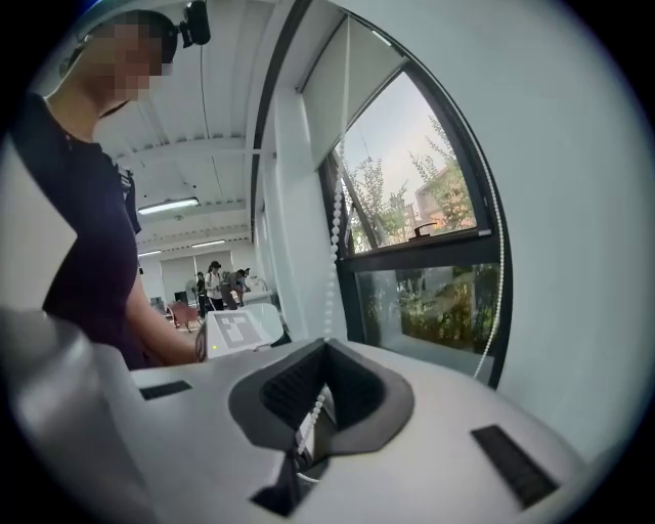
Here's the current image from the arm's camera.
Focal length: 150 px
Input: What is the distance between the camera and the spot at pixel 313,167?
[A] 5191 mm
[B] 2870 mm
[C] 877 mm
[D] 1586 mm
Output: C
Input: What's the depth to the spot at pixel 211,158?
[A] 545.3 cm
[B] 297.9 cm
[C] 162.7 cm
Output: C
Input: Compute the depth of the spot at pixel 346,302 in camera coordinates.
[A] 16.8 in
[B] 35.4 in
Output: B
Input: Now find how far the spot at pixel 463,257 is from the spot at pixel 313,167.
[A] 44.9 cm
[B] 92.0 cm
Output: B
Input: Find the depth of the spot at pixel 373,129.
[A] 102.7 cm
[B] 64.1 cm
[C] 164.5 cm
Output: B
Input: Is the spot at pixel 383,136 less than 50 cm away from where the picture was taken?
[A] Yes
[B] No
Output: B
